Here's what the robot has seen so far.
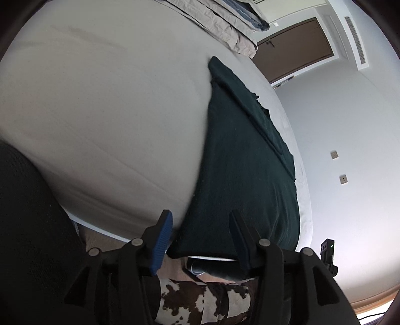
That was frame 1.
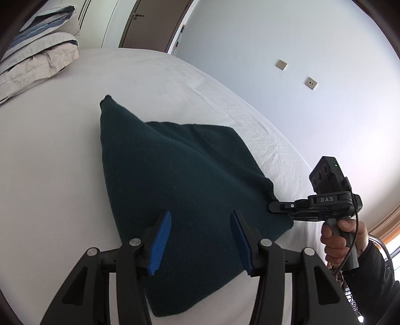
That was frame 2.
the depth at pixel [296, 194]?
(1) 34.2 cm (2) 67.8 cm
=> 1
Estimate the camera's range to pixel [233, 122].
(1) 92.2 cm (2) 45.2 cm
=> 2
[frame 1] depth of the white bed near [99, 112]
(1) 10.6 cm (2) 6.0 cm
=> 1
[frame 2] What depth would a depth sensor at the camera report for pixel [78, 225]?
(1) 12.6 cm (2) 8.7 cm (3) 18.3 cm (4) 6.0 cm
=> 1
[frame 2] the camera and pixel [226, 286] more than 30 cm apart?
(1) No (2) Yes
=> 1
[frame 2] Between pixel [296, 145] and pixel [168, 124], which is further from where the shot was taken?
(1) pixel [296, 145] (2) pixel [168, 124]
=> 1
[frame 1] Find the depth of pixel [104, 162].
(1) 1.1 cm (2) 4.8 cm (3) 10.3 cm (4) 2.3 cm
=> 3
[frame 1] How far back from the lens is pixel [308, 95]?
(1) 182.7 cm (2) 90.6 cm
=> 1
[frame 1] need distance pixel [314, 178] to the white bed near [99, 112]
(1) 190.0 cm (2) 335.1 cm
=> 1
